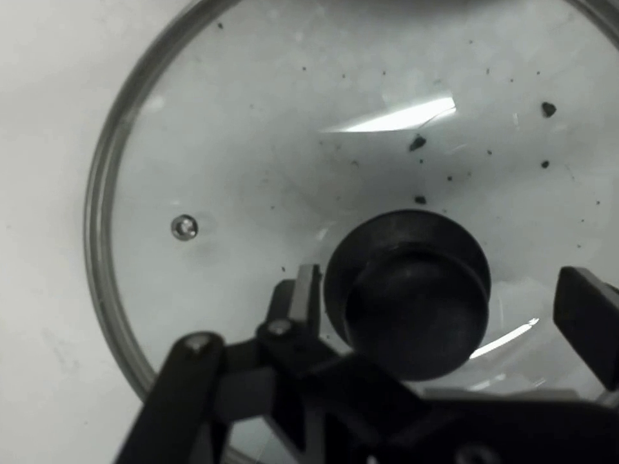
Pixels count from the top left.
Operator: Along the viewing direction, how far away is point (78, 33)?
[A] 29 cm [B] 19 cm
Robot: [B]
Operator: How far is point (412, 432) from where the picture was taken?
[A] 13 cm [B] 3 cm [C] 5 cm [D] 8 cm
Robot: [D]
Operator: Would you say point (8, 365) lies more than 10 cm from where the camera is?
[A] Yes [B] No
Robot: [A]
